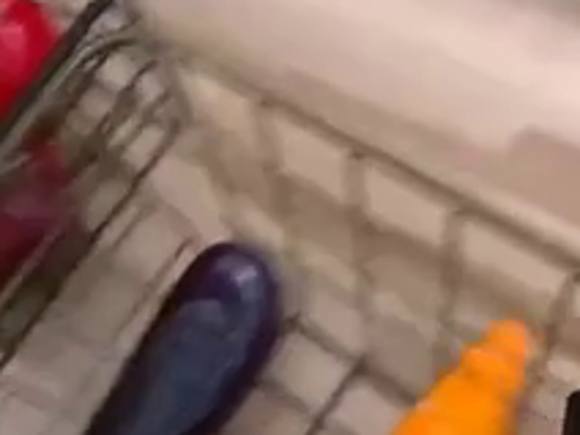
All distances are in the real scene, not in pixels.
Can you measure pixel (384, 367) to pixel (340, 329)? 22 mm
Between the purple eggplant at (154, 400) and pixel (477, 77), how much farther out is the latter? 59 mm
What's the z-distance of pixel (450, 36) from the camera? 367 mm
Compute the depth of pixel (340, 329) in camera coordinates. 331 mm
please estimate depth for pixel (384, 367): 322 mm
